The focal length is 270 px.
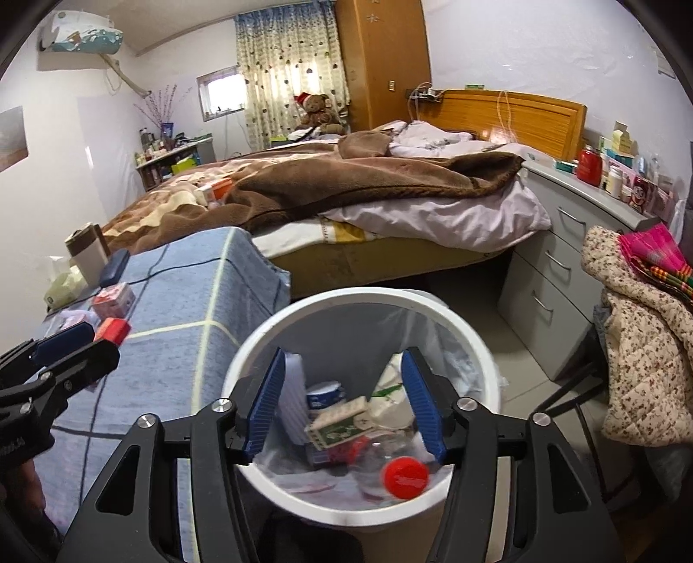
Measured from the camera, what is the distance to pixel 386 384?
280mm

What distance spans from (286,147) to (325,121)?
33.35 inches

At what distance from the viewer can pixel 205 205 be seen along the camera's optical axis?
82.3cm

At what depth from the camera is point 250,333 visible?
381mm

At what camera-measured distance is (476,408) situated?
7.0 centimetres

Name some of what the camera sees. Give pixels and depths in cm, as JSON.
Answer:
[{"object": "unmade bed", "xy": [368, 191], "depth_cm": 65.0}, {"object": "small blue-labelled tub", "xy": [325, 394], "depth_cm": 28.6}, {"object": "white pouch", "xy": [390, 403], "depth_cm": 26.9}, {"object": "white bin", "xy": [303, 329], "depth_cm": 29.6}, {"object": "green-and-white carton", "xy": [342, 425], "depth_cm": 24.8}, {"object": "red cap", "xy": [405, 477], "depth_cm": 13.5}]

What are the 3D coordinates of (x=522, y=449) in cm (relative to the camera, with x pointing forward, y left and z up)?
(5.5, -5.5, -4.8)

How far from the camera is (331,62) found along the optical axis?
6.108ft

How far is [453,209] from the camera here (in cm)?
63.9

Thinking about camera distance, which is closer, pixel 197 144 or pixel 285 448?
pixel 285 448

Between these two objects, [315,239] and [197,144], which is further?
[197,144]

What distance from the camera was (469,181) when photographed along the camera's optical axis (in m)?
0.664

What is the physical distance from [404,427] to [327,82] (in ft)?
9.062

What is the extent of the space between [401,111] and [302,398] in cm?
208.9

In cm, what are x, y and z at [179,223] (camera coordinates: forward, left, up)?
(65.0, 45.4, 18.7)

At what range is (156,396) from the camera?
0.703ft

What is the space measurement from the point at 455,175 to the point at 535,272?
379 mm

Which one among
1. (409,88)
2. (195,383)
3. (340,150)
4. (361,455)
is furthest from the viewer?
(409,88)
